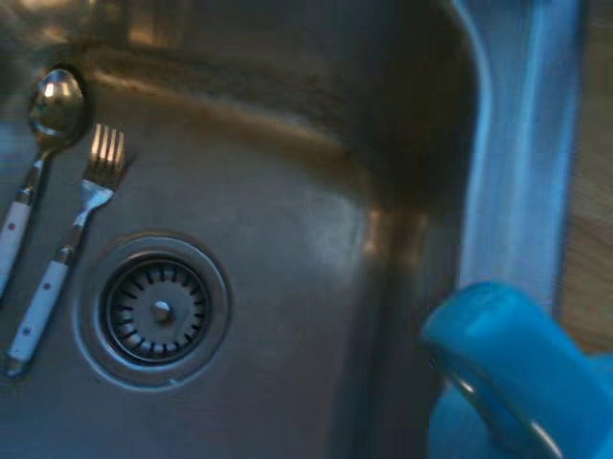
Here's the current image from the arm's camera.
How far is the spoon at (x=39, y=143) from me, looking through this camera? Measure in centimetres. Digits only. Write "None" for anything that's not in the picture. 46.2
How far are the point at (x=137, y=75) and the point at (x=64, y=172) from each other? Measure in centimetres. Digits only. 9.8
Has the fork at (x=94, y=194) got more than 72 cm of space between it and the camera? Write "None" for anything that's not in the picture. Nope.
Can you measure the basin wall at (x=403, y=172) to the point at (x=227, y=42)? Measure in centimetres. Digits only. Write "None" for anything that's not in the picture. 16.1
